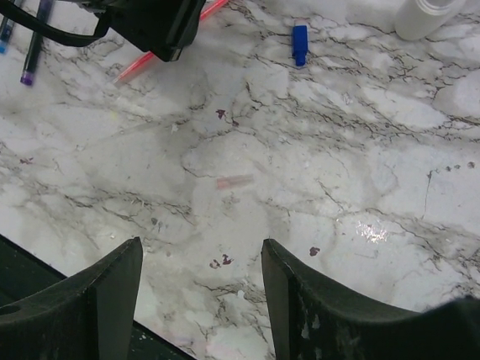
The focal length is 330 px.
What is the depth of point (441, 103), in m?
0.29
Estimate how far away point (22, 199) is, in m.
0.33
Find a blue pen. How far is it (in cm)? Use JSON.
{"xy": [5, 34], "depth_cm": 33.0}
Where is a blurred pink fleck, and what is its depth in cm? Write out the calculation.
Position in the image: (233, 181)
Edge pixels: (217, 184), (252, 179)
Size in pixels = sqrt((252 - 217)^2 + (184 - 179)^2) = 35 px
Physical size ≈ 3.2 cm
Depth = focal length * physical size / size in pixels = 330 * 3.2 / 35 = 30.2 cm
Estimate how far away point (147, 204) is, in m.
0.31
